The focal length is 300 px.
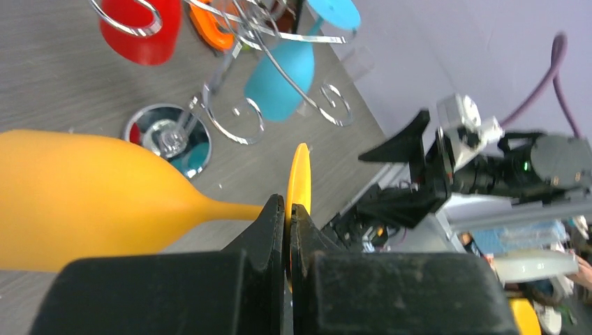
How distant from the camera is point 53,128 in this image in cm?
43.7

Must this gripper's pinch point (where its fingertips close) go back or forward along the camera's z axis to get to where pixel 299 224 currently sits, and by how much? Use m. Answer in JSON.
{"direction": "back", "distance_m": 0.043}

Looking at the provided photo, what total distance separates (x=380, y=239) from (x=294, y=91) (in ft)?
1.62

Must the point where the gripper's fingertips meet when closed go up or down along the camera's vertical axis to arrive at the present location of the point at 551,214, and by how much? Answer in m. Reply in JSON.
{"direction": "down", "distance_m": 0.096}

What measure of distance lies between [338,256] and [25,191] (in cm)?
16.1

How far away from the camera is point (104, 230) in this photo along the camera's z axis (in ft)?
0.47

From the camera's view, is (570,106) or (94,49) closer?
(94,49)

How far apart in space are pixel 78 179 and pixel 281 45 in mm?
290

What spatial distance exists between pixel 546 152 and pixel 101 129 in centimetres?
58.9

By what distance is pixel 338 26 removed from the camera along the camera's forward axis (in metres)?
0.31

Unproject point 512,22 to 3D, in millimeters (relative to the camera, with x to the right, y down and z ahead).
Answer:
(449, -302, 618)

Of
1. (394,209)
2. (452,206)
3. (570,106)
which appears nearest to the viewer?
(394,209)

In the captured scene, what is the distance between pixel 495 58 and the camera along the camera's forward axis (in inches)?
26.21

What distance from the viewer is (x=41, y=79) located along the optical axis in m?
0.45

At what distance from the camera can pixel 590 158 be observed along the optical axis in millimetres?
302

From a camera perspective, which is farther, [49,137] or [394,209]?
[394,209]

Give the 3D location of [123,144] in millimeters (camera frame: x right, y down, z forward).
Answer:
(-94, -13, 163)

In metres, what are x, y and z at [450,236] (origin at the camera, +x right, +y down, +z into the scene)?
(0.471, 0.209, 0.913)

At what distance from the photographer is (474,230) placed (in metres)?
0.90

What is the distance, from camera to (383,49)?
2.645ft

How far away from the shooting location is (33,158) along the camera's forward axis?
0.14m

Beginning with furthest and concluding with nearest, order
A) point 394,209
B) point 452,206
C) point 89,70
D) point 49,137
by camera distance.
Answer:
point 452,206
point 89,70
point 394,209
point 49,137

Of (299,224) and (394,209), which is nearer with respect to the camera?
(299,224)

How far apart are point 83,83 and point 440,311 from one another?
588mm

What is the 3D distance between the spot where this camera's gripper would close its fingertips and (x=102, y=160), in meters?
0.10

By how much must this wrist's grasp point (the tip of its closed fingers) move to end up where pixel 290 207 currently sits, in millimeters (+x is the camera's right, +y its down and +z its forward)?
(1, -2, -21)

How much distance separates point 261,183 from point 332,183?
190 millimetres
